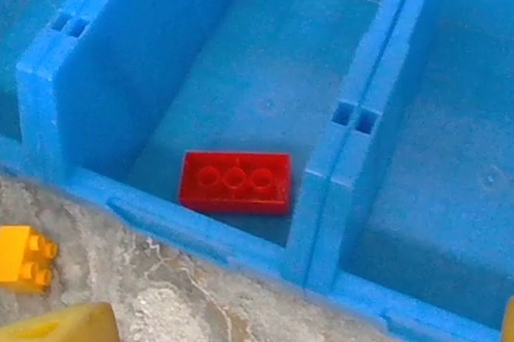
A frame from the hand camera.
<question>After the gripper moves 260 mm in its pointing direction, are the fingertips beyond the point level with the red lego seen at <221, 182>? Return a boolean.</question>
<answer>True</answer>
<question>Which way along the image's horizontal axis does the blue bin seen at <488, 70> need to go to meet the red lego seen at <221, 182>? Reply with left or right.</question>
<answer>left</answer>
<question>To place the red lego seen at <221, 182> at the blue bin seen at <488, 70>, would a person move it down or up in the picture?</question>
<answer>up</answer>
